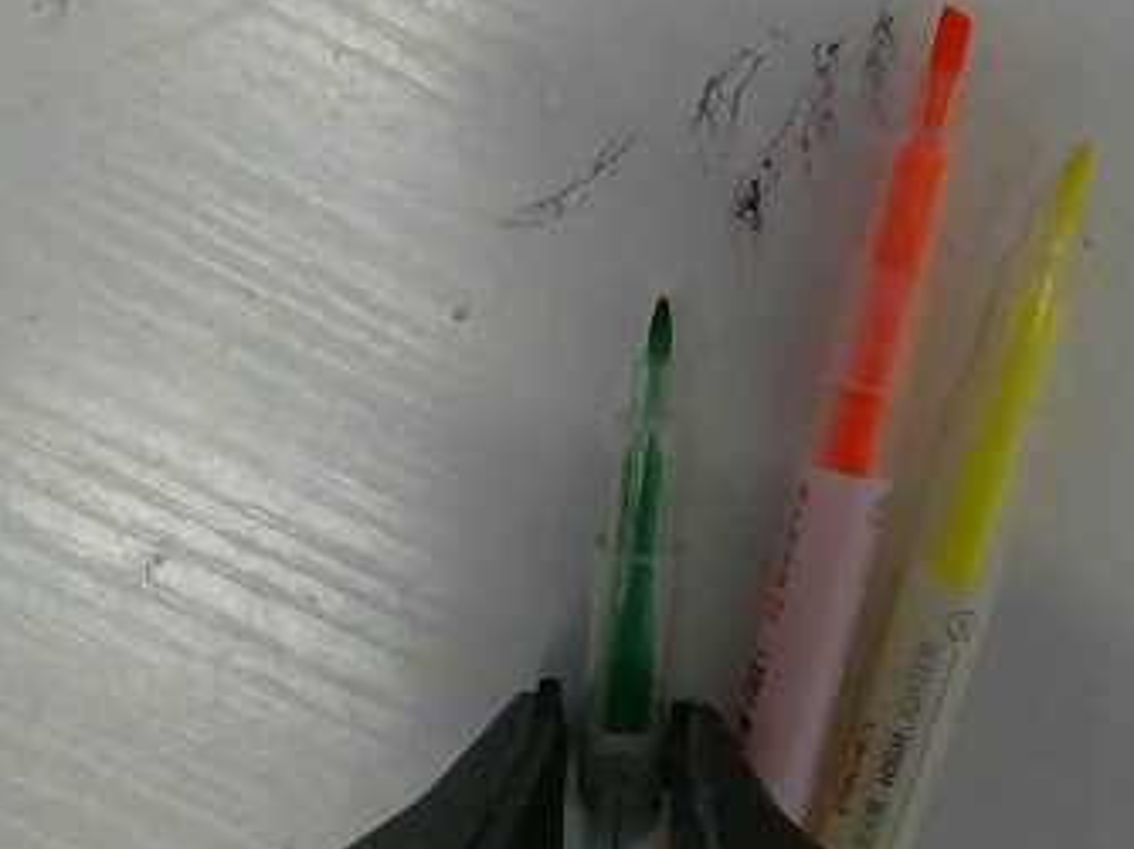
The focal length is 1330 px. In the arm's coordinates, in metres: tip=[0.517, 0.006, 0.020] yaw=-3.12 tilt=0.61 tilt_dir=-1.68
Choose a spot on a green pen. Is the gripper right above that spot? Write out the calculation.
Green pen: pixel (636, 511)
Where the gripper would land: (618, 726)
Gap right in the image ≈ 0.003 m
Gap up in the image ≈ 0.025 m
Image right, in the arm's axes = (cos(yaw), sin(yaw)) = (cos(-3.12), sin(-3.12)) = (-1.000, -0.022)
Image up, in the arm's axes = (-sin(yaw), cos(yaw)) = (0.022, -1.000)
Move = gap right × image right + gap up × image up = 0.003 × (-1.000, -0.022) + 0.025 × (0.022, -1.000) = (-0.002, -0.025) m
Target = tip + move = (0.517, 0.006) + (-0.002, -0.025) = (0.515, -0.019) m
Distance to move = √((-0.002)² + (-0.025)²) = 0.025 m
Lined up (within 0.02 m)? 0.025 ≥ 0.02, so no
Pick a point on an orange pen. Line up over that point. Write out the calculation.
Orange pen: pixel (881, 324)
Where the gripper would land: (618, 726)
Gap right in the image ≈ 0.028 m
Gap up in the image ≈ 0.044 m
Image right, in the arm's axes = (cos(yaw), sin(yaw)) = (cos(-3.12), sin(-3.12)) = (-1.000, -0.022)
Image up, in the arm's axes = (-sin(yaw), cos(yaw)) = (0.022, -1.000)
Move = gap right × image right + gap up × image up = 0.028 × (-1.000, -0.022) + 0.044 × (0.022, -1.000) = (-0.027, -0.045) m
Target = tip + move = (0.517, 0.006) + (-0.027, -0.045) = (0.490, -0.039) m
Distance to move = √((-0.027)² + (-0.045)²) = 0.052 m
Lined up already (within 0.02 m)? 0.052 ≥ 0.02, so no
